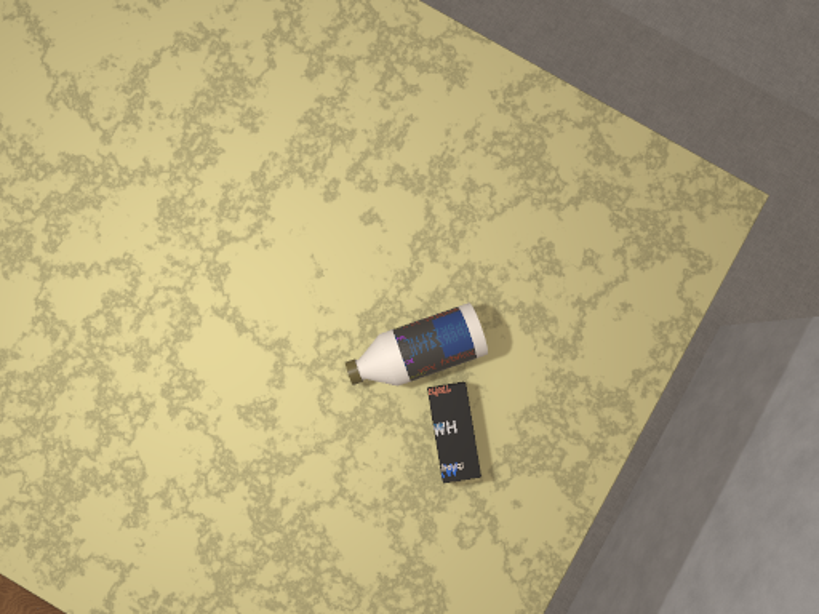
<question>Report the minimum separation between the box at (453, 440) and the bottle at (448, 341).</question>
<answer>approx. 1.5 centimetres</answer>
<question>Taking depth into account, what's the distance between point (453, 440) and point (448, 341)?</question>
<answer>approx. 12.4 centimetres</answer>
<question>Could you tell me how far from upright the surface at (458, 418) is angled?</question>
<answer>approx. 90°</answer>
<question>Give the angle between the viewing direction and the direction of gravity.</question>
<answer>approx. 5°</answer>
